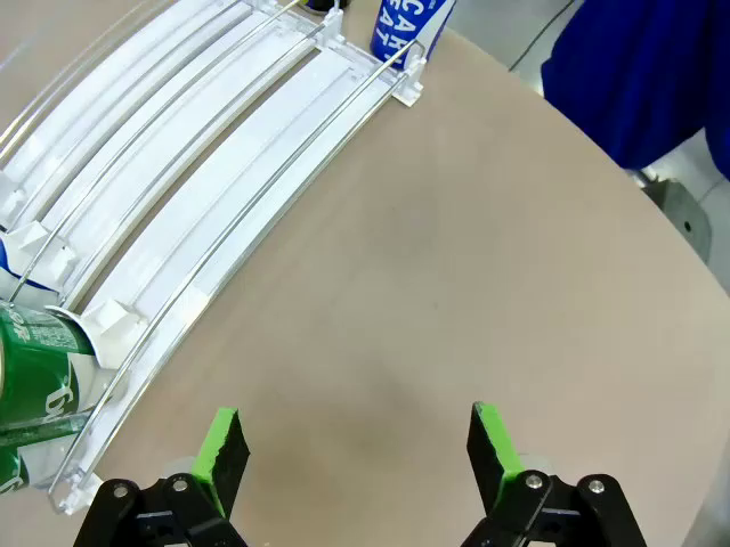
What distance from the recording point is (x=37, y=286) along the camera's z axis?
211mm

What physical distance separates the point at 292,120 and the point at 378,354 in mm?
171

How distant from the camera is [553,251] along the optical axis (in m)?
0.294

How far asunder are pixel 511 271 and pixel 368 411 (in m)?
0.140

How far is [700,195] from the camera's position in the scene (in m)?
1.191

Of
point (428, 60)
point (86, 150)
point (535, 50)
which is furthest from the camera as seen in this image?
point (535, 50)

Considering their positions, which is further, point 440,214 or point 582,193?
point 582,193

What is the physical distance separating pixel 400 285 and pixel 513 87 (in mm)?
211

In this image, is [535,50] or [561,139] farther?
[535,50]

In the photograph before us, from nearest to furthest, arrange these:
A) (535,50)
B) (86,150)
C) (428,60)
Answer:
(86,150) → (428,60) → (535,50)

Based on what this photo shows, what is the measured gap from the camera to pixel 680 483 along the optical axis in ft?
0.910

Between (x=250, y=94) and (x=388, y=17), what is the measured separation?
0.379 ft

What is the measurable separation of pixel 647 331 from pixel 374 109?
0.292 metres

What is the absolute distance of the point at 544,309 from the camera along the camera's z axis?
28.3 cm

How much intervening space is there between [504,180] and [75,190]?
1.042 feet

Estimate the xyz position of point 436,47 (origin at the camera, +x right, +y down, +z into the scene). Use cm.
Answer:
(6.1, -20.3, 31.5)

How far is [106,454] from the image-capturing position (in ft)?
0.696

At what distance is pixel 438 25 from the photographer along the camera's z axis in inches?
10.16

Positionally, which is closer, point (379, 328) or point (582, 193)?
point (379, 328)

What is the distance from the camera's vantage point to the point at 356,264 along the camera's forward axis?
0.869ft

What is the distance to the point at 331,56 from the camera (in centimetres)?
29.0

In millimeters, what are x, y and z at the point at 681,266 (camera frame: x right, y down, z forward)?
(310, -15, 322)

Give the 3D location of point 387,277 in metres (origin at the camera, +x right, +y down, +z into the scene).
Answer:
(0.014, -0.003, 0.267)
